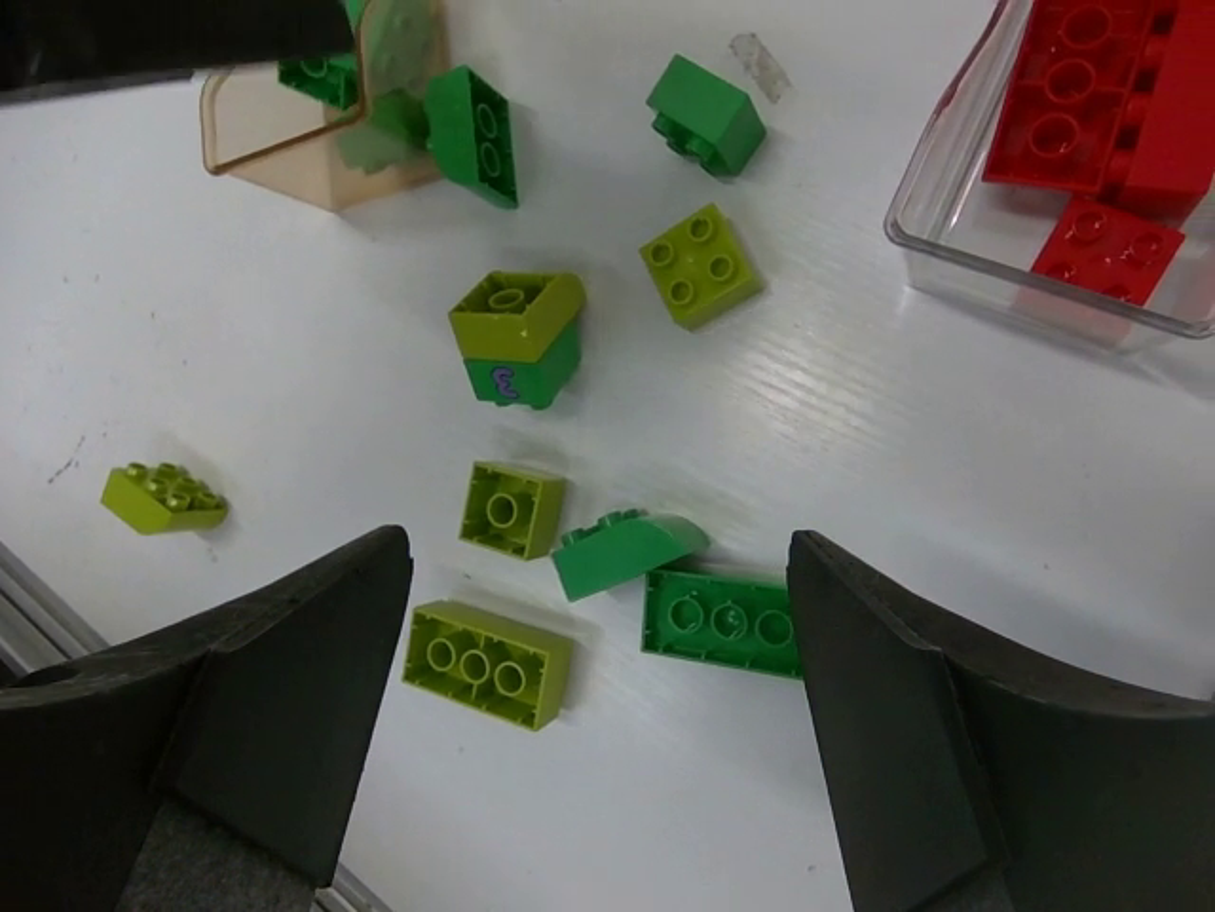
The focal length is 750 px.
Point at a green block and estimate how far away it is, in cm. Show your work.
Pixel: (490, 664)
Endpoints: (471, 707), (500, 619)
Apparent size = sqrt((500 - 471)**2 + (707 - 619)**2) = 93 px
Actual size ~ 3.6 cm
Distance = focal length * actual size / apparent size = 750 * 3.6 / 93 = 29.0 cm
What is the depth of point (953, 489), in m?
0.246
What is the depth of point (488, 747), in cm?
31.2
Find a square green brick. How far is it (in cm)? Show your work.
Pixel: (513, 508)
Endpoints: (465, 501), (556, 521)
Apparent size = sqrt((556 - 465)**2 + (521 - 501)**2) = 93 px
Actual size ~ 3.7 cm
Distance = focal length * actual size / apparent size = 750 * 3.7 / 93 = 29.8 cm
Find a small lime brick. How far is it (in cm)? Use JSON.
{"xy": [158, 498], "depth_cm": 34.8}
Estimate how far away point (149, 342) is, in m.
0.392
